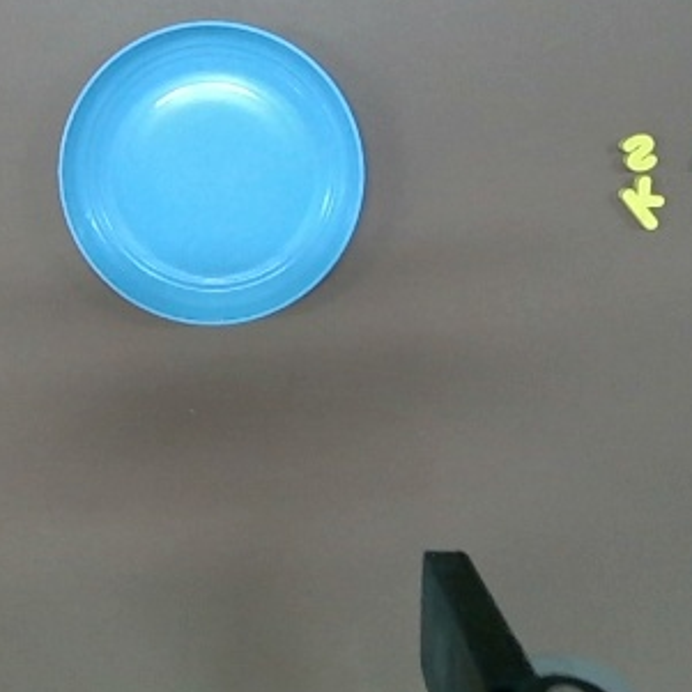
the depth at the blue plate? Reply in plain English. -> The depth is 0.59 m.
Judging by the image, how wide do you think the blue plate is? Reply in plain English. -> Maybe 0.20 m.
